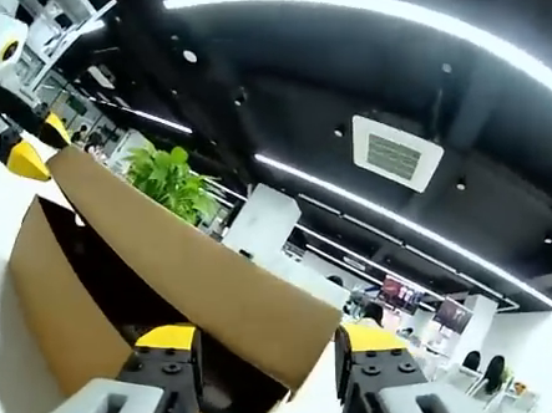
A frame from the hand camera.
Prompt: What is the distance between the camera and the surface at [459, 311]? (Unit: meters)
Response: 2.67 m

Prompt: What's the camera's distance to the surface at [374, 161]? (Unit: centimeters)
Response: 283 cm

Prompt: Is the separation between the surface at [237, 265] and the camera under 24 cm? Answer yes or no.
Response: yes

